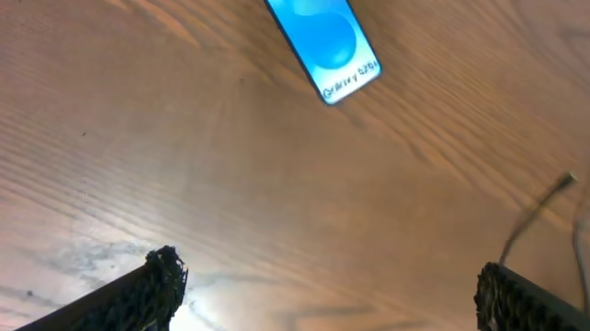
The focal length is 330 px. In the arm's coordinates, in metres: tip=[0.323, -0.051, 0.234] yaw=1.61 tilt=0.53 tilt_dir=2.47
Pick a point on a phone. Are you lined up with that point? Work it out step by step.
Phone: at (310, 8)
Going straight down, the gripper lands at: (237, 181)
Error right in the image ≈ 0.069 m
Error up in the image ≈ 0.171 m
Image right, in the arm's axes = (cos(yaw), sin(yaw)) = (cos(1.61), sin(1.61)) = (-0.039, 0.999)
Image up, in the arm's axes = (-sin(yaw), cos(yaw)) = (-0.999, -0.039)
Move = error right × image right + error up × image up = 0.069 × (-0.039, 0.999) + 0.171 × (-0.999, -0.039) = (-0.174, 0.062) m
Target = tip + move = (0.323, -0.051) + (-0.174, 0.062) = (0.149, 0.011) m
Distance to move = √((-0.174)² + 0.062²) = 0.185 m
Lined up (within 0.02 m)? 0.185 ≥ 0.02, so no
